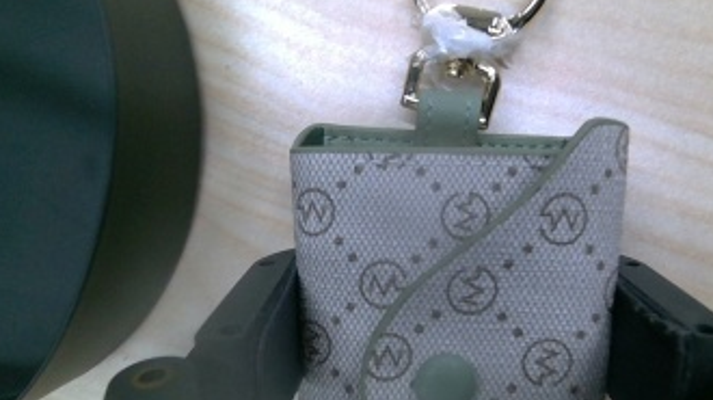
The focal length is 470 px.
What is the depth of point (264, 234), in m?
0.11
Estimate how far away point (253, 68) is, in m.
0.10
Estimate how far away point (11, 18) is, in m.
0.10
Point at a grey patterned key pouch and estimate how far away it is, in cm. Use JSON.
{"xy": [456, 225], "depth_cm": 7.1}
